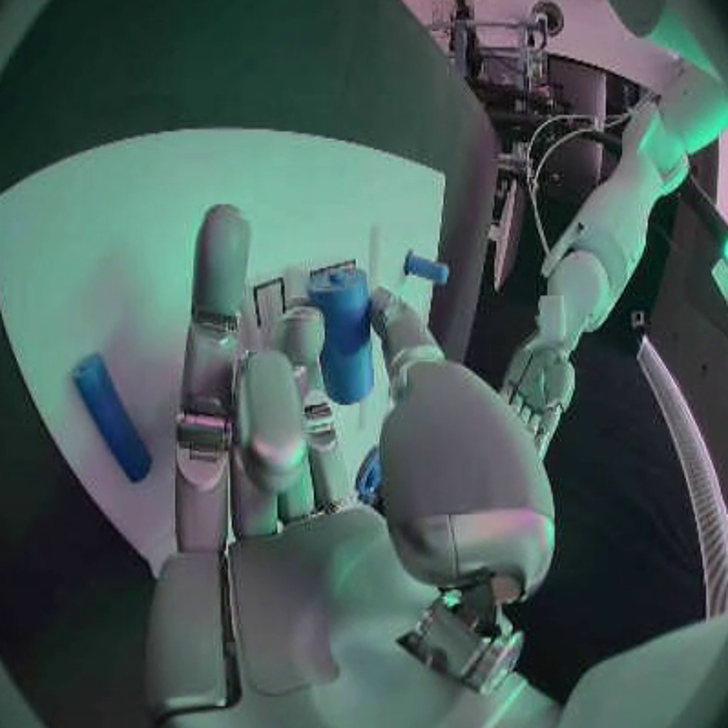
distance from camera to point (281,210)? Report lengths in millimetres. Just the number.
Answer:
124
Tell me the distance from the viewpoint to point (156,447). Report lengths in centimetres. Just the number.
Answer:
9.9
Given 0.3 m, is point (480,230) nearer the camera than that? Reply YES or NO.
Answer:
NO
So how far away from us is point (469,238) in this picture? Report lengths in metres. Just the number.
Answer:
0.430
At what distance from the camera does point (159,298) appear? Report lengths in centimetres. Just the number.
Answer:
8.6
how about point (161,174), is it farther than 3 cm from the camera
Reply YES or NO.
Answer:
YES
